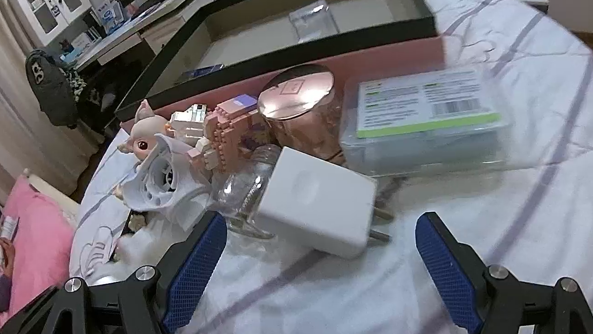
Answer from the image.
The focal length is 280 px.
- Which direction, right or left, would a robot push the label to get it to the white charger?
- left
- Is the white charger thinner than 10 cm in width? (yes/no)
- yes
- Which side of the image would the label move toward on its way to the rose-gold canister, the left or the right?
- left
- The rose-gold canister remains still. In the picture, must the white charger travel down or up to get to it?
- up
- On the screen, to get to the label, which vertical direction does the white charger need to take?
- up
